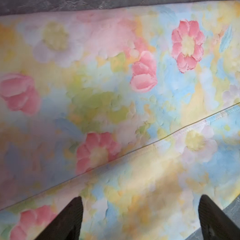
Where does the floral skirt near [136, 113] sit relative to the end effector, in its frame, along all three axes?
Left 0.1 inches, then up 0.7 inches, then forward 3.3 inches
